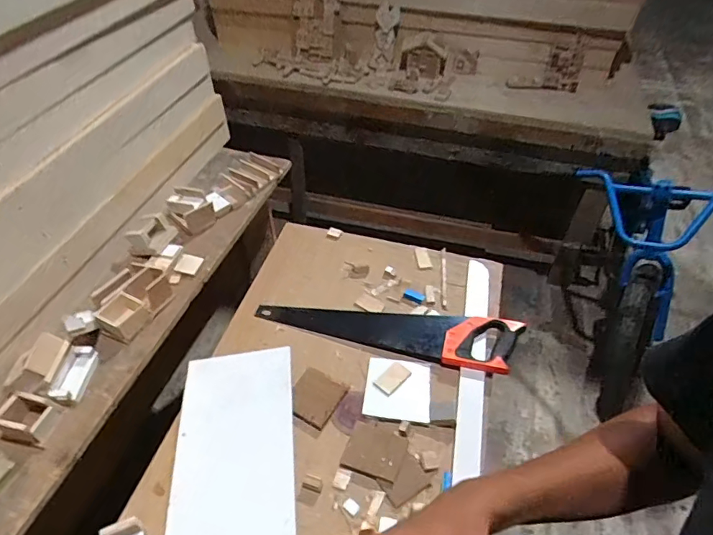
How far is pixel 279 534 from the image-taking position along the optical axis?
70.4cm

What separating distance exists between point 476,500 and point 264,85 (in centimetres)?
170.4

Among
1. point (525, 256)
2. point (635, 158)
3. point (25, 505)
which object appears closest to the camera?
point (25, 505)

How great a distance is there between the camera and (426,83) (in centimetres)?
181.0

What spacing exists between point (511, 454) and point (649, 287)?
0.654 m

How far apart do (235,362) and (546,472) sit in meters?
0.596

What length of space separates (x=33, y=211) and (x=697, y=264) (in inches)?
92.40

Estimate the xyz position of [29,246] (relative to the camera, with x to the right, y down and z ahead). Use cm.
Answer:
(-58.6, -3.8, 85.7)

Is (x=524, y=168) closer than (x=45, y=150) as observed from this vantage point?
No

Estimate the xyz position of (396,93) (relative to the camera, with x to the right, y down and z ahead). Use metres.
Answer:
(0.150, -0.656, 1.797)

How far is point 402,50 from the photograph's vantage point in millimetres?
1938

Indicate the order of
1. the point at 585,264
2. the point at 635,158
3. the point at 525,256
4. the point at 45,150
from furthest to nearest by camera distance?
1. the point at 525,256
2. the point at 585,264
3. the point at 635,158
4. the point at 45,150

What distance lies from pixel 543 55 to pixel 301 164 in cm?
103.7

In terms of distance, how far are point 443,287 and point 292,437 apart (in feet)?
1.413

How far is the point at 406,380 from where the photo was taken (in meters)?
0.842

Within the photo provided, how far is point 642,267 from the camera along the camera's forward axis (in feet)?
4.682

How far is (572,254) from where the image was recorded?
192.2 cm

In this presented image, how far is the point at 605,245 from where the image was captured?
1.894 meters

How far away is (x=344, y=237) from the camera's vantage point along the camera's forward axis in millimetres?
1105

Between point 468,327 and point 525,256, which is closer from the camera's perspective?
point 468,327

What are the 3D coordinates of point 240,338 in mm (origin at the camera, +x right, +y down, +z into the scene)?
(-227, 139, 936)

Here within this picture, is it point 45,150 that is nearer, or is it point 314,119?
point 45,150

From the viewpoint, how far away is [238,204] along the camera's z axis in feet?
3.857
